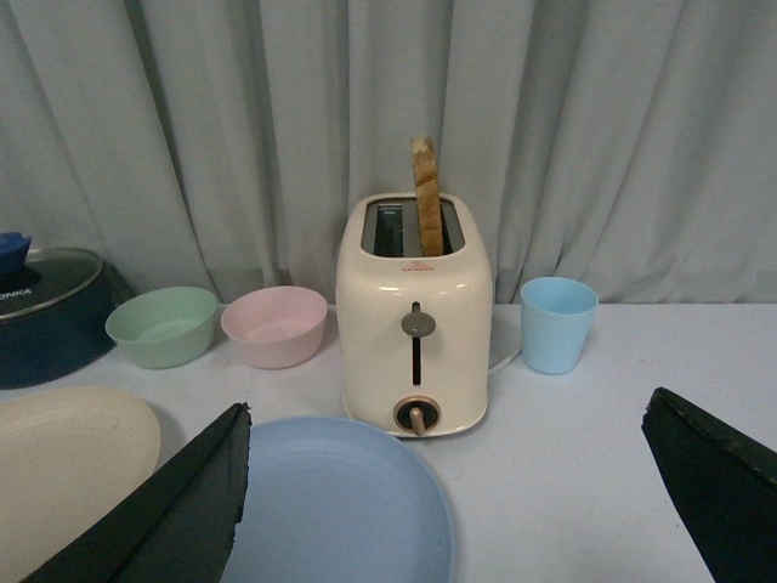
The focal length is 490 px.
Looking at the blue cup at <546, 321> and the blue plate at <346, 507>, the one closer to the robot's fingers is the blue plate.
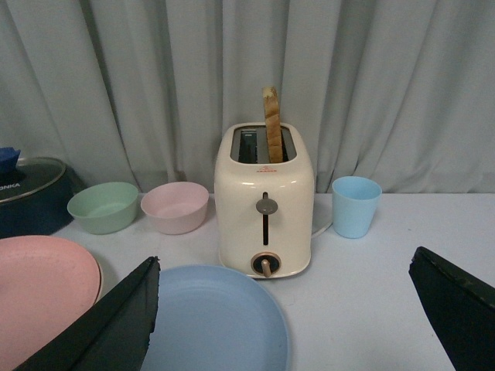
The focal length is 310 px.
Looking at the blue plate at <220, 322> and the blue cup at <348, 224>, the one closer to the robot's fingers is the blue plate.
